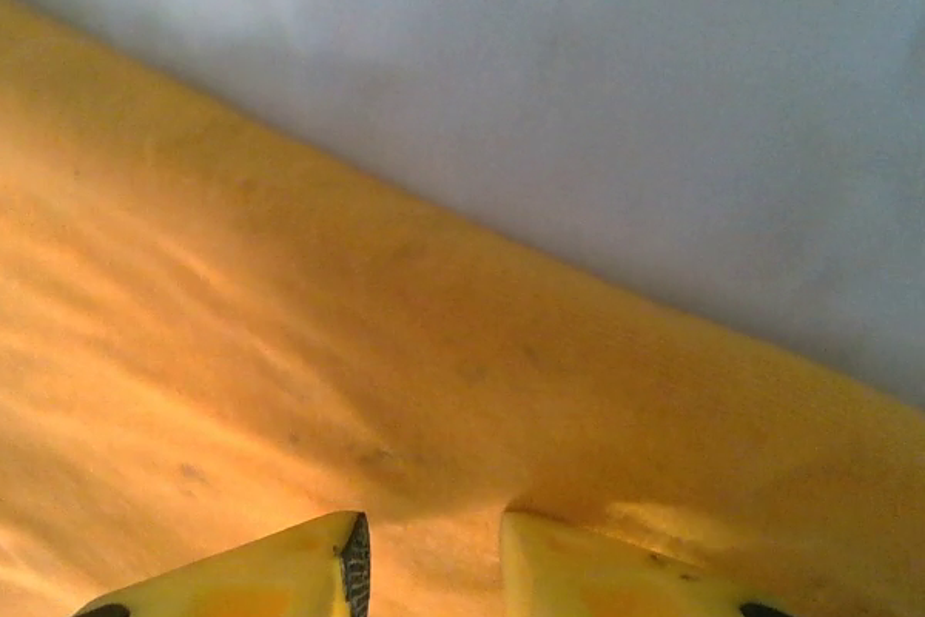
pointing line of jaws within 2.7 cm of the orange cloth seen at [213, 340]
No.
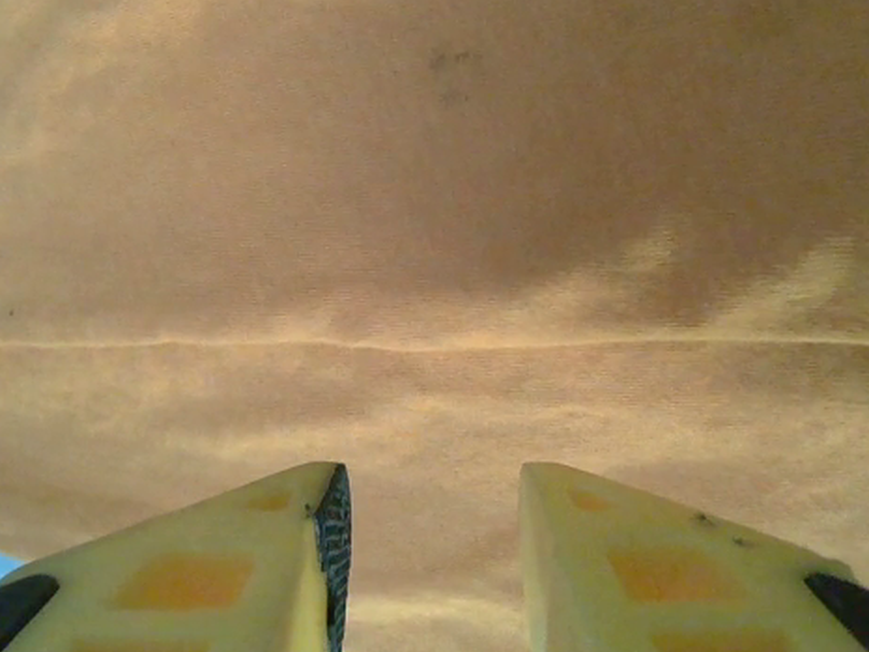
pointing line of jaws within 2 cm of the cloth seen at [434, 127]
No.
